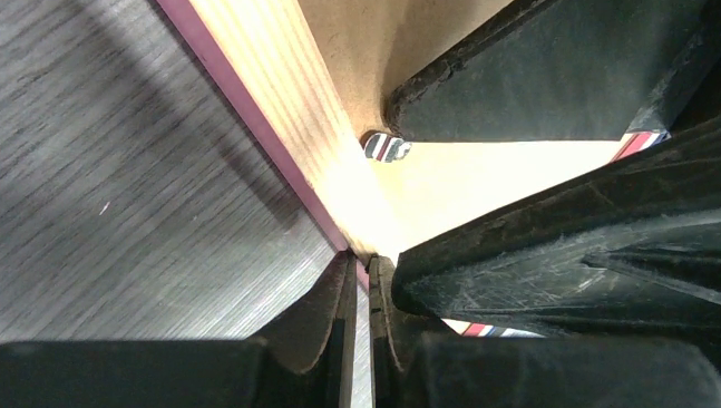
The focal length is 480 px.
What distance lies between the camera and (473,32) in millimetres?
109

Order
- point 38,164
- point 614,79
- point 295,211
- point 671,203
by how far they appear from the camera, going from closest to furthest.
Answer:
point 671,203 < point 38,164 < point 614,79 < point 295,211

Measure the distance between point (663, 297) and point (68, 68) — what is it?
10.8cm

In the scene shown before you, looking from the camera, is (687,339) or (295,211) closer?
(687,339)

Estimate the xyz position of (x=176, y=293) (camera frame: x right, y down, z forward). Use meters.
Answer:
(-0.048, 0.023, 0.125)

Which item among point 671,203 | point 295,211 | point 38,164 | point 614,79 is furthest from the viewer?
point 295,211

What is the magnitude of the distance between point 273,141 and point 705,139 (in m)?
0.084

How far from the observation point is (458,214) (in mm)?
192

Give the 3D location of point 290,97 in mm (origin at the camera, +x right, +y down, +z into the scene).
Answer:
(-13, -19, 88)

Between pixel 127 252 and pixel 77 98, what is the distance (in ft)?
0.126

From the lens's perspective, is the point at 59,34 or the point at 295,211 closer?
the point at 59,34

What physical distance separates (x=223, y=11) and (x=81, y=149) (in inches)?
1.57

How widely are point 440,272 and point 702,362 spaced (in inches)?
1.91

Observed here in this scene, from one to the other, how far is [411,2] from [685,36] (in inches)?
2.37

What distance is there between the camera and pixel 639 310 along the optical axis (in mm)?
88

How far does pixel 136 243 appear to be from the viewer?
107 mm

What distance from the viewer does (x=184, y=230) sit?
4.54 inches

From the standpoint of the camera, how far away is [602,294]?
84 millimetres

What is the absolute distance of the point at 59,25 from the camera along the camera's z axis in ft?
0.243

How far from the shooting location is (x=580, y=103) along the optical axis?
11.6cm

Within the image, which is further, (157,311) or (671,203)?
(157,311)

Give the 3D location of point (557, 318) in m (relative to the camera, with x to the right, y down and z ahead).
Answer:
(0.038, 0.022, 0.091)

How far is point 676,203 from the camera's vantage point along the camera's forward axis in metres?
0.061
